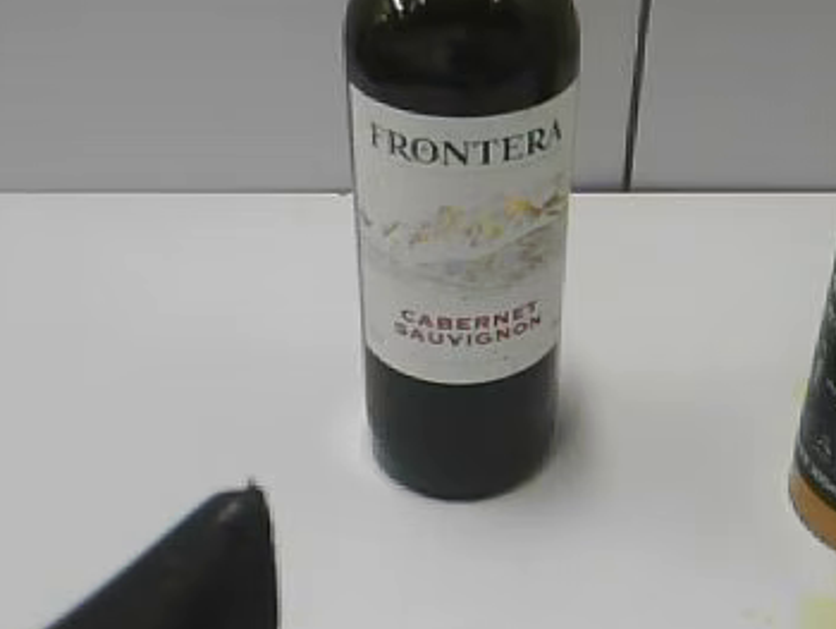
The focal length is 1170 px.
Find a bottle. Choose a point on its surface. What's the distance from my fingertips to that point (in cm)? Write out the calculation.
Where the fingertips would meet: pixel (572, 582), depth ~ 12.0 cm
Bottle: pixel (459, 15), depth ~ 29.0 cm
Ahead = object depth - fingertip depth = 29.0 - 12.0 = 17.0 cm
Right of the fingertips ~ -2.5 cm
Down from the fingertips ~ -9.4 cm
Total distance = sqrt(ahead**2 + right**2 + down**2) = sqrt(17.0**2 + (-2.5)**2 + (-9.4)**2) = 19.6 cm
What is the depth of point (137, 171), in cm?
53.1
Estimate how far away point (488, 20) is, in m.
0.292
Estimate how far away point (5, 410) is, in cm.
40.6
